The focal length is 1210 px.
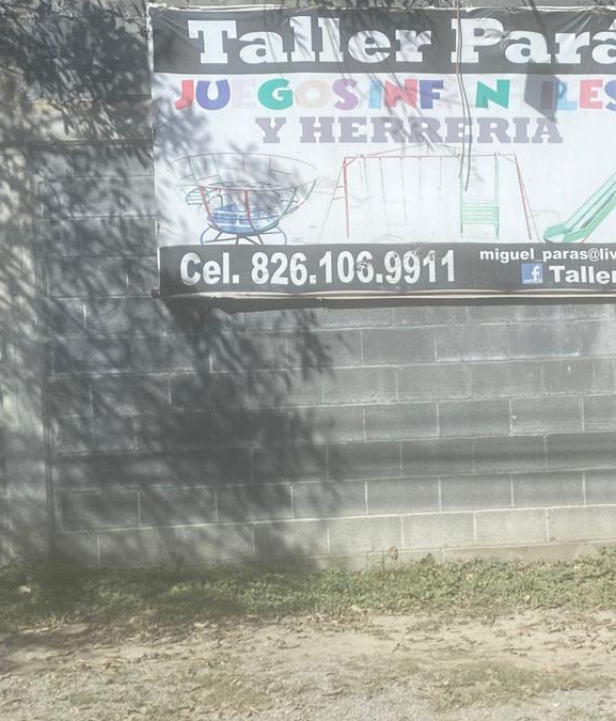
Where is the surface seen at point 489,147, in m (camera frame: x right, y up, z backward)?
(1.06, 1.24, -6.97)

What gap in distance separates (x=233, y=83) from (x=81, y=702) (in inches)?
138

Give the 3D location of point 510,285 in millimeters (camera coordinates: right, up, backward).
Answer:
(1186, 437, -6987)

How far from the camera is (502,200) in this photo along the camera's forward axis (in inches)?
274

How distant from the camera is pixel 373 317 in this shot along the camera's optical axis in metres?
7.00

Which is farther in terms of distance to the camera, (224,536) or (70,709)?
(224,536)

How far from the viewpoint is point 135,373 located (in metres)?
6.97

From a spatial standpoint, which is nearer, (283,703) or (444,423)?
(283,703)

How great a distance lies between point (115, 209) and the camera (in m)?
6.93

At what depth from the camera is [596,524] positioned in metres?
7.11

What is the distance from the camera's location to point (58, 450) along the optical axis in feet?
22.9

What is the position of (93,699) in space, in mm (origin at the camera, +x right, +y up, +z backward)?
(-890, -1407, -5191)

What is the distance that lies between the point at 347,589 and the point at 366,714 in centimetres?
176

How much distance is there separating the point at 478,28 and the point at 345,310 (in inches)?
72.2

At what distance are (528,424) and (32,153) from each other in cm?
327

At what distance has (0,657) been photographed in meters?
5.86

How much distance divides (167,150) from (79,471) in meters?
1.89

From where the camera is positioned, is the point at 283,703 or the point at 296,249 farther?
the point at 296,249

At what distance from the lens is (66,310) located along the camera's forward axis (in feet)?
22.8

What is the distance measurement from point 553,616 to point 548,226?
2.23m

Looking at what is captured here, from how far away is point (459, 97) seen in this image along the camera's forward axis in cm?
695
